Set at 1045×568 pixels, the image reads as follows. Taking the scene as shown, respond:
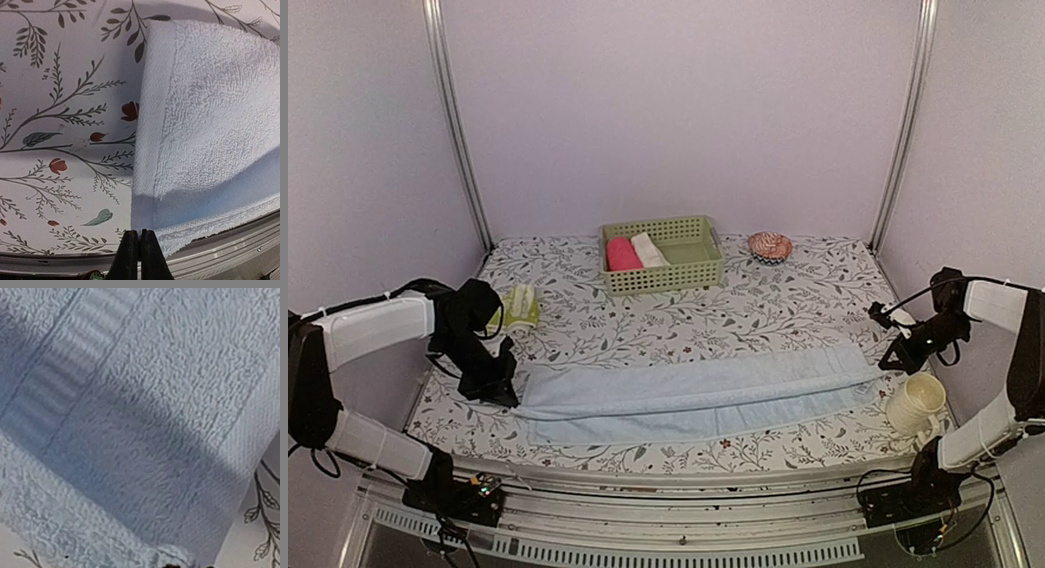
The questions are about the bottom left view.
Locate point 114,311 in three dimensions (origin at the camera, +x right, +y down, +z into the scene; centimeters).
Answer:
(-0.9, -4.1, 14.4)

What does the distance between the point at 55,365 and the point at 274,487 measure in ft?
0.301

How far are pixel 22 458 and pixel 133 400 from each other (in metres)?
0.044

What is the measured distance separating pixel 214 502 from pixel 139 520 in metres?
0.028

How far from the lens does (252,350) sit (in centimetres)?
13.5

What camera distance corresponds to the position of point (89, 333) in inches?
5.79

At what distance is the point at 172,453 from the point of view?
0.479 ft

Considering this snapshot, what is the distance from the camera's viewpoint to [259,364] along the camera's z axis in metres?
0.135

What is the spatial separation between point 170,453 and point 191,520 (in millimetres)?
26

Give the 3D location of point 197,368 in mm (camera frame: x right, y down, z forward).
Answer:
(20, -20, 140)

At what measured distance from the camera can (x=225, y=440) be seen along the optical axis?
0.465 feet

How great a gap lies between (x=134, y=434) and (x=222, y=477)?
34 millimetres

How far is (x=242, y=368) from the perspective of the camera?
13.7 centimetres

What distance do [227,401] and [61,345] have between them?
0.208 ft

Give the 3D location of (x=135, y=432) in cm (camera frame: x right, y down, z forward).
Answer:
(-0.1, 0.1, 14.7)

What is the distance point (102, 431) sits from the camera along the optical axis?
0.149 meters

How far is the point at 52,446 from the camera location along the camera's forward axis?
0.498 ft

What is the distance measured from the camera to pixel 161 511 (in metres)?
0.148
